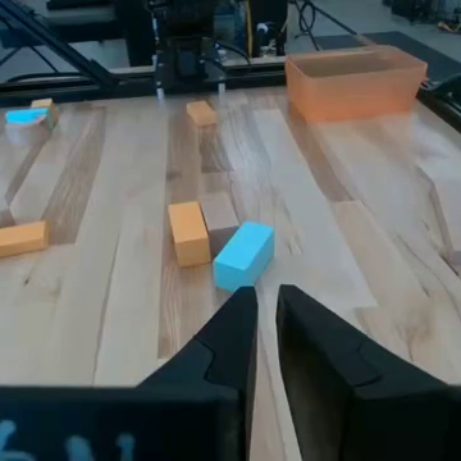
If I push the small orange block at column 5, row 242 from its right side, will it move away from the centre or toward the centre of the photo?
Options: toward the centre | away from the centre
away from the centre

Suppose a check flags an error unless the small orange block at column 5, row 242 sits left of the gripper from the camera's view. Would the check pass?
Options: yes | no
yes

